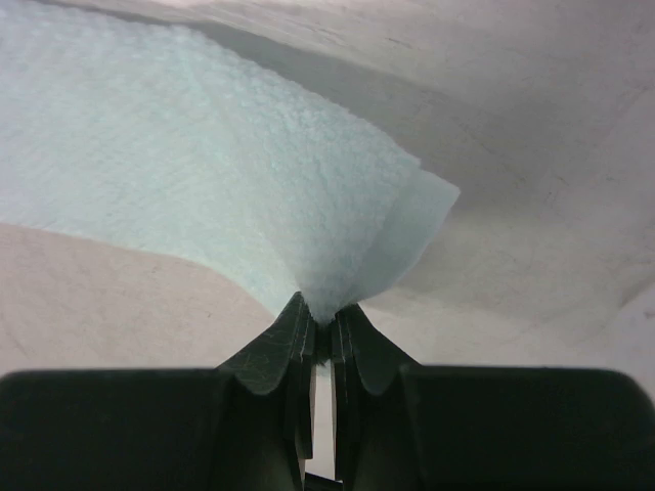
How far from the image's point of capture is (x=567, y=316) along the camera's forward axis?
0.194m

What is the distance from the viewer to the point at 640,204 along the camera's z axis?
0.148m

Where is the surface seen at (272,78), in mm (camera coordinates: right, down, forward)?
(-19, -59, 142)

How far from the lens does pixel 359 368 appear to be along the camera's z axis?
75 millimetres

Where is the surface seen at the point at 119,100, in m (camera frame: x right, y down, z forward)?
(-0.081, -0.057, 0.157)

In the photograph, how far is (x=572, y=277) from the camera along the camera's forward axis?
7.00 inches

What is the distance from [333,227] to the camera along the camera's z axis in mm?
158

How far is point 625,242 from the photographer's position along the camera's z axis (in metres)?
0.161

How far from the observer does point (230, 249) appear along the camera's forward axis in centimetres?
19.9

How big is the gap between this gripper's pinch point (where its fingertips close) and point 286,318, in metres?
0.041

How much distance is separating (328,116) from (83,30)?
91 mm

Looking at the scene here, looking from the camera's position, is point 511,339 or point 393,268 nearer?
point 393,268

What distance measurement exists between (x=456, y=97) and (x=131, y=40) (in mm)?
115

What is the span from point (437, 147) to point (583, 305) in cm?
11.0

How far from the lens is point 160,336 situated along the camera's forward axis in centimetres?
27.9

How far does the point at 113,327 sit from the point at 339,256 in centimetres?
20.8

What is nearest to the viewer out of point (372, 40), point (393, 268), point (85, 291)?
point (372, 40)

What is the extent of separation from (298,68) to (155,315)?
0.193m

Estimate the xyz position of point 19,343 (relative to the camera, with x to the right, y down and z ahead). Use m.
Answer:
(-0.253, 0.082, 0.330)

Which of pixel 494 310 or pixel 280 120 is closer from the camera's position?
pixel 280 120

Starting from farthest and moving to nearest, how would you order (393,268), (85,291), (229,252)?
(85,291) → (229,252) → (393,268)

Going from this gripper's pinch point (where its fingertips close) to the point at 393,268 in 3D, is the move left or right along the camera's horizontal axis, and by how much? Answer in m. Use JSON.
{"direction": "right", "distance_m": 0.032}

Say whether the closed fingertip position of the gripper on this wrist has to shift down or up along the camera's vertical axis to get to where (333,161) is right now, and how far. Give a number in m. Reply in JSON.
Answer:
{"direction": "up", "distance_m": 0.050}

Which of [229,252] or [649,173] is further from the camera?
[229,252]

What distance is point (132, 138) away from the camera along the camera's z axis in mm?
168

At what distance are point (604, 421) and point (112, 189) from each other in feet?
0.668

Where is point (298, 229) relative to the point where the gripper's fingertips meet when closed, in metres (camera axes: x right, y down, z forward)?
(-0.008, -0.025, 0.014)
